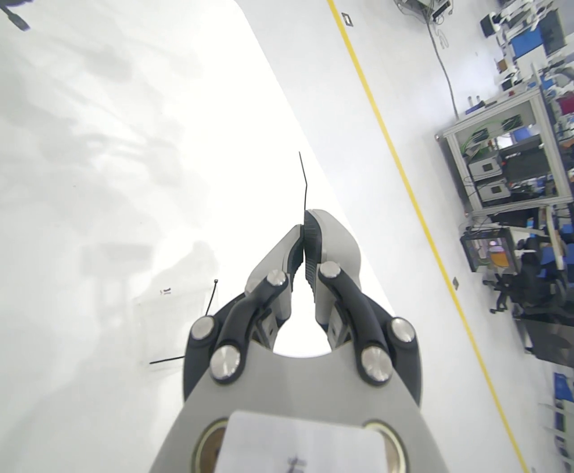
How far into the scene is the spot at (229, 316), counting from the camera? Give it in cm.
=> 7.2 cm
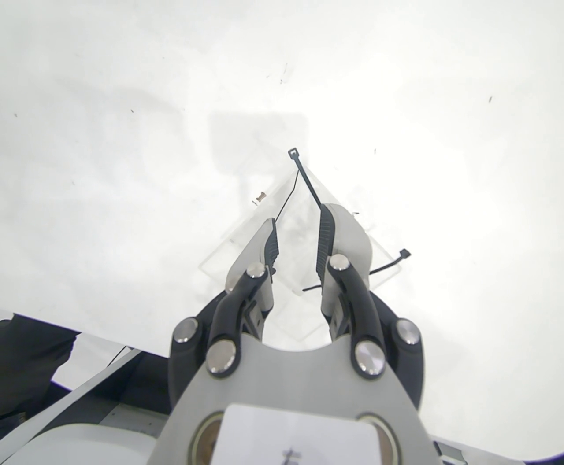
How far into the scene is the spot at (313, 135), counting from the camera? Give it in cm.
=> 13.4 cm
